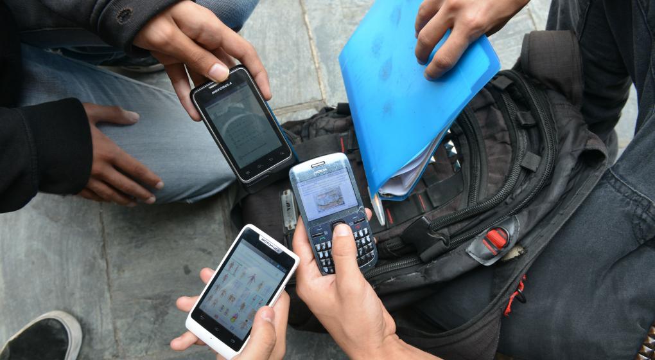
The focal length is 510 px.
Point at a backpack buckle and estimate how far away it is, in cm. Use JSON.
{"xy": [494, 242], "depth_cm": 45.2}
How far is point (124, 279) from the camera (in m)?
0.715
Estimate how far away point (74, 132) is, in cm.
51.4
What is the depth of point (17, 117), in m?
0.477
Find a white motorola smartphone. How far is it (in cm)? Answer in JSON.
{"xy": [240, 291], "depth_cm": 52.0}
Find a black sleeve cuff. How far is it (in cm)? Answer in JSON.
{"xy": [61, 144], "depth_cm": 50.0}
